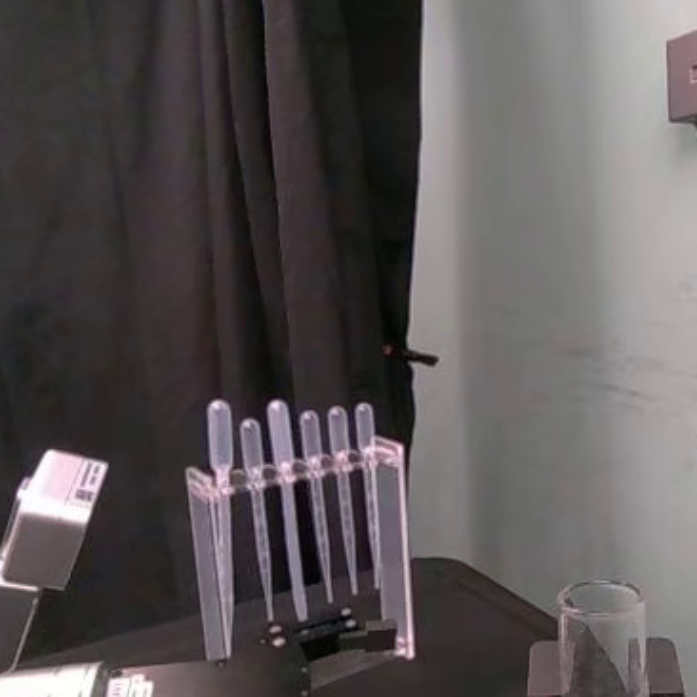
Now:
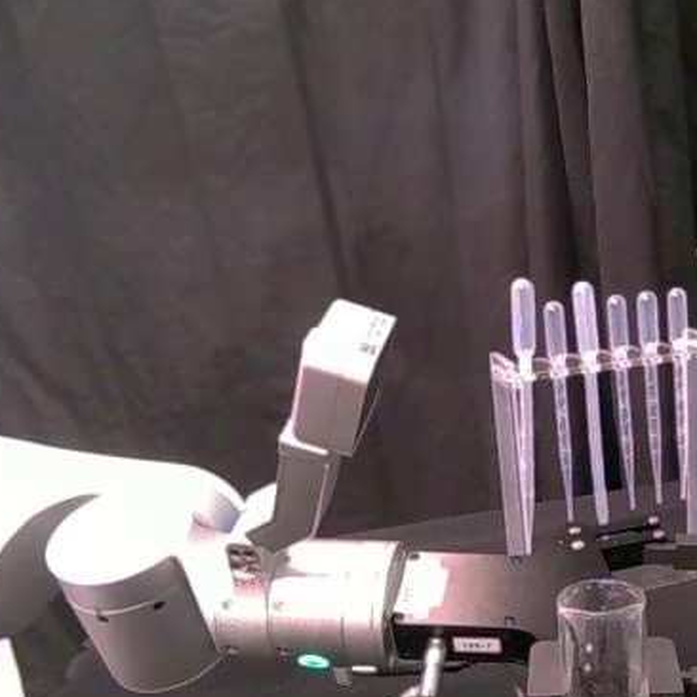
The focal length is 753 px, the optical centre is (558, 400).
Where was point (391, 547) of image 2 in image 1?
[93, 668]
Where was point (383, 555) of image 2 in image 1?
[85, 677]
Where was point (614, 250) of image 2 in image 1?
[305, 354]
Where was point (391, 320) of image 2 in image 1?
[102, 466]
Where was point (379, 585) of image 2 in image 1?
out of view
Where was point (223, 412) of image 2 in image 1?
out of view
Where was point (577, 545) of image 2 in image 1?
[279, 642]
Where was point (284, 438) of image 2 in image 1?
out of view
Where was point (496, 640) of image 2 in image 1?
out of view
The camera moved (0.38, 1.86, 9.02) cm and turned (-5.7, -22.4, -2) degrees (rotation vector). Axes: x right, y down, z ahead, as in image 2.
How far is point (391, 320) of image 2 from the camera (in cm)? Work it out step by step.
Match in image 1: (102, 466)
Lens distortion: small
Corrected for the turn = (102, 466) rotated by (5.7, 22.4, 2) degrees = (442, 377)
Disparity in y = 377 - 320 = 57 px
Pixels from centre = 377 - 400 = -23 px
Depth = (focal length * move down - pixels from centre * move ahead) / disparity = (753 * 1.86 - (-23) * 9.02) / 57 = (1400.58 - (-207.46)) / 57 = 1608.04 / 57 = 28.2 cm
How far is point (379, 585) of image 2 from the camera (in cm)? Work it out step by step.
Match in image 1: out of view, so can't triangulate
Estimated depth: about 32.9 cm
